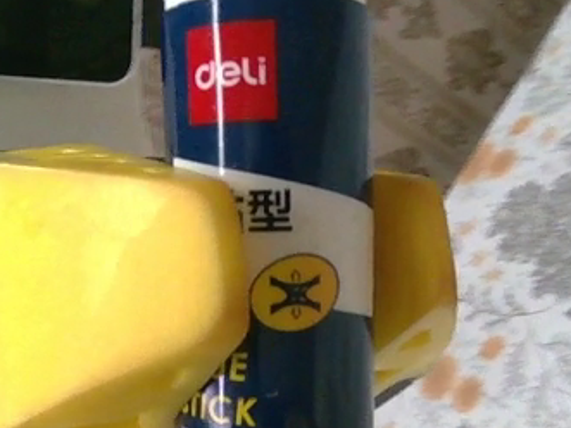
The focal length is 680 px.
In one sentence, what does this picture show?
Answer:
It shows a close-up of a deli glue stick held between two yellow gripper fingers.
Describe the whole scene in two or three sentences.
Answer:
Yellow gripper fingers hold a dark blue and white tube with a red deli logo close to the camera. Behind it on the right is a pale surface with an orange and grey pattern, next to a brownish patterned area. Part of a light grey object with a dark panel shows at the upper left.
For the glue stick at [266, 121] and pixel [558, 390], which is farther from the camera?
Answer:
pixel [558, 390]
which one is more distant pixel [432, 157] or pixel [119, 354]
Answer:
pixel [432, 157]
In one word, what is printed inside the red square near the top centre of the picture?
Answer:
deli
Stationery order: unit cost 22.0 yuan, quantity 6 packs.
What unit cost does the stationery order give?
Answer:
22.0 yuan
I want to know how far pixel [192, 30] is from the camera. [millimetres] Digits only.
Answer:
74
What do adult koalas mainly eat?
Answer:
Adult koalas mainly eat eucalyptus leaves.
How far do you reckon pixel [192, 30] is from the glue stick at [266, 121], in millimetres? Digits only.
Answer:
13
